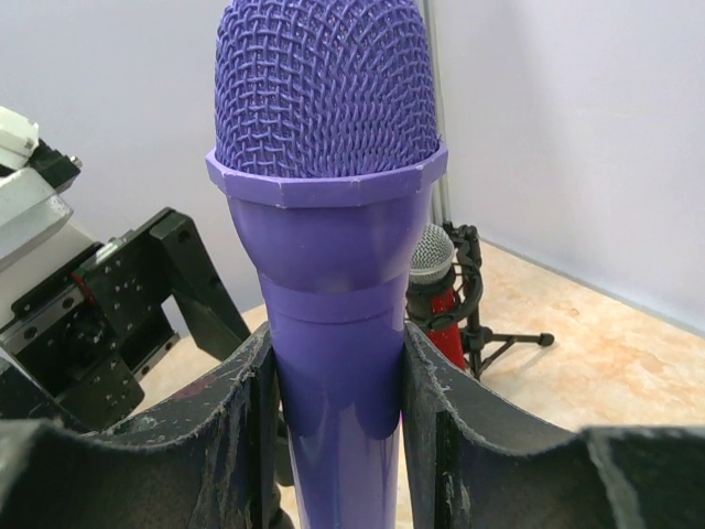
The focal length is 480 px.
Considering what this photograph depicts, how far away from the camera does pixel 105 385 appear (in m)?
0.24

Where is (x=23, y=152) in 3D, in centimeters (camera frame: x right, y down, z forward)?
(-13.3, -4.5, 19.2)

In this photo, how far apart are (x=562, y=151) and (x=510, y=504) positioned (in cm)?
71.0

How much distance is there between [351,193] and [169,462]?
0.05 m

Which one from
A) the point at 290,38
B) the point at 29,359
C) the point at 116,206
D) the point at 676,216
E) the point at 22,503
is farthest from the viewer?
the point at 116,206

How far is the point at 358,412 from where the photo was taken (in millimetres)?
117

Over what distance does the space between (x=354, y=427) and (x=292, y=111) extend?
3.02 inches

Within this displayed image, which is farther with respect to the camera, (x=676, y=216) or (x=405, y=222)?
(x=676, y=216)

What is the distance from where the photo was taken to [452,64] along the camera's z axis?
799 mm

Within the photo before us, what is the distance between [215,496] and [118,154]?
2.266 feet

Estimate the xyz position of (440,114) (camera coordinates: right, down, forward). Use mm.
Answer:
(161, -275, 873)

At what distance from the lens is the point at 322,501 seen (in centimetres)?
13.2

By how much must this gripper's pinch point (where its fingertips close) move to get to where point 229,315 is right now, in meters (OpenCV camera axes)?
(-0.066, 0.007, 0.118)

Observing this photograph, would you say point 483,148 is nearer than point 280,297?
No

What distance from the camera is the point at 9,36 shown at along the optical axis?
559 millimetres

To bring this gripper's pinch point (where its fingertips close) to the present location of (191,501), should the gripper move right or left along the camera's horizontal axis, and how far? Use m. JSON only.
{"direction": "left", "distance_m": 0.017}

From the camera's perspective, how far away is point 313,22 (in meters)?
0.08

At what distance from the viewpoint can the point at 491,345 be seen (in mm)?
608

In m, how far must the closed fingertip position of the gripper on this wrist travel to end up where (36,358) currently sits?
0.15

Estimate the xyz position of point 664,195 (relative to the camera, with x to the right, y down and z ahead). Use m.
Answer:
(0.379, -0.083, 0.570)

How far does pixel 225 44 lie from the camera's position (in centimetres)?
8.7

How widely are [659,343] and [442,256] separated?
1.163 feet

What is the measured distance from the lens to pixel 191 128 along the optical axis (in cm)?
69.5

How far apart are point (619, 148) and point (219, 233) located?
588 mm

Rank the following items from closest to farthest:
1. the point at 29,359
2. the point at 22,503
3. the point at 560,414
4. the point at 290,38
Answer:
the point at 22,503
the point at 290,38
the point at 29,359
the point at 560,414

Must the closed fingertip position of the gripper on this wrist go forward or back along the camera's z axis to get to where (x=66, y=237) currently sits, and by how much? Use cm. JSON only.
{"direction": "forward", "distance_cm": 6.1}

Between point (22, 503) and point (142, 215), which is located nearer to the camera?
point (22, 503)
